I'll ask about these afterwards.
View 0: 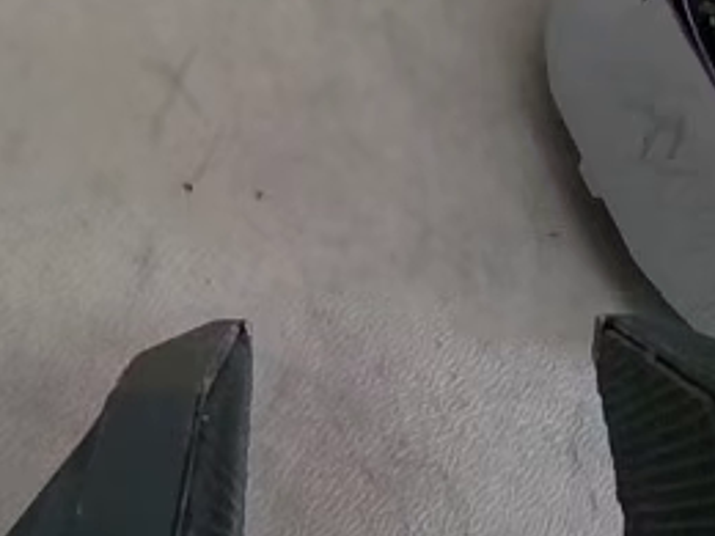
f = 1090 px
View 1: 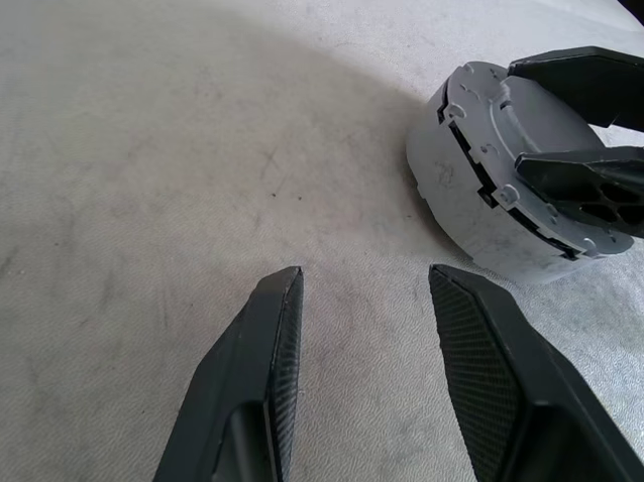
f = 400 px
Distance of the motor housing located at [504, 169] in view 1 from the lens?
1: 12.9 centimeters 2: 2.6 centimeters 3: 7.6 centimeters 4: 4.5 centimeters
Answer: 1
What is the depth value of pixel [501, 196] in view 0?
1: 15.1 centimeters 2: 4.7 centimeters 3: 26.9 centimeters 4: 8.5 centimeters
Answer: 1
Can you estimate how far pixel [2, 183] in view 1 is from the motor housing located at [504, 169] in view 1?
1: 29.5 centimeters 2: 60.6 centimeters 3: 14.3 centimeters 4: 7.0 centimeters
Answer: 3
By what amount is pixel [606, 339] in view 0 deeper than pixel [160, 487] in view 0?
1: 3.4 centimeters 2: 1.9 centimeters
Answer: 1
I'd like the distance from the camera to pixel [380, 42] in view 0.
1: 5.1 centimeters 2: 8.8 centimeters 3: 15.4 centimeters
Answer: 3
